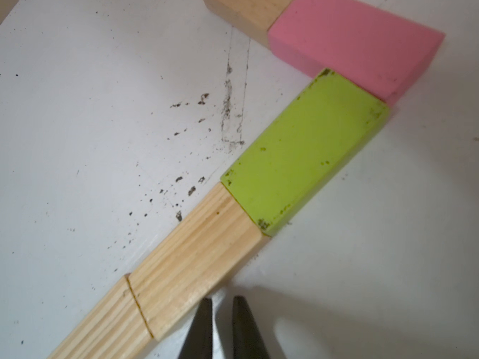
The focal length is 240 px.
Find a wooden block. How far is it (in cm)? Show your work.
Location: (331, 31)
Edges: (341, 74), (367, 4)
Size in pixels = sqrt((367 - 341)**2 + (74 - 4)**2) = 75 px
Actual size ~ 3.1 cm
Distance from the camera = focal length * actual size / size in pixels = 240 * 3.1 / 75 = 9.9 cm
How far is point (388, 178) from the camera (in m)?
0.090
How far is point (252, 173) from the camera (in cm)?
9.7
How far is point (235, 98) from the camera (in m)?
0.124
